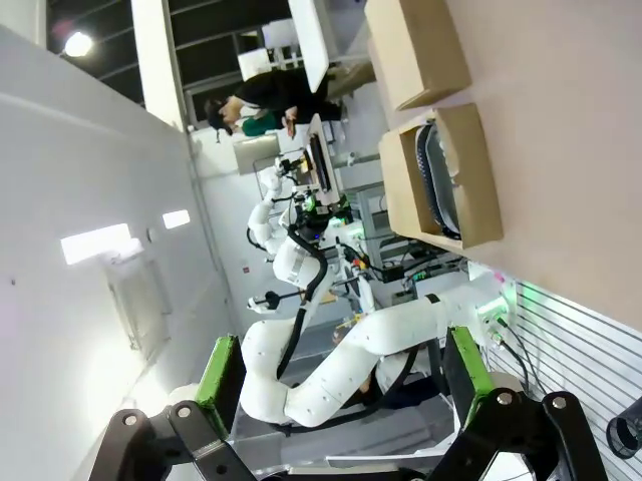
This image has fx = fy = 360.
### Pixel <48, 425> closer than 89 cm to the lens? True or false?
False.

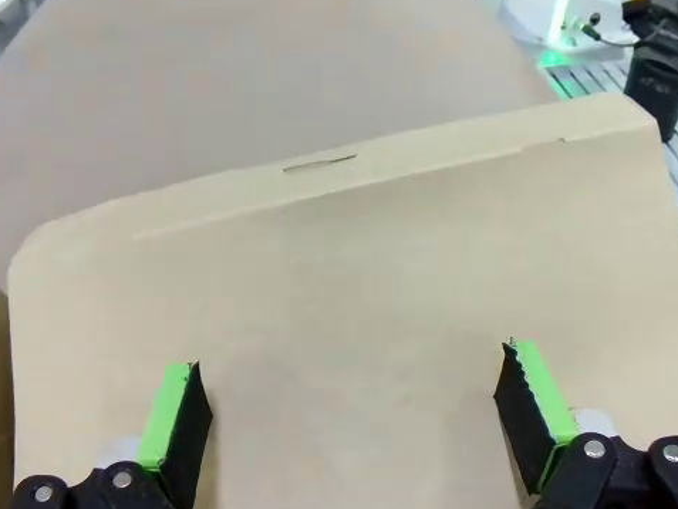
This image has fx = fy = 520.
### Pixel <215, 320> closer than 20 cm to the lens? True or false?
True.

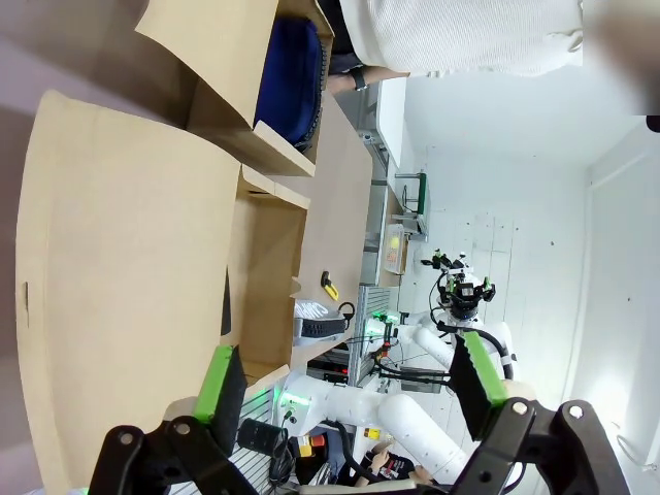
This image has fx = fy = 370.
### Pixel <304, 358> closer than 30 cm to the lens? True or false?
False.

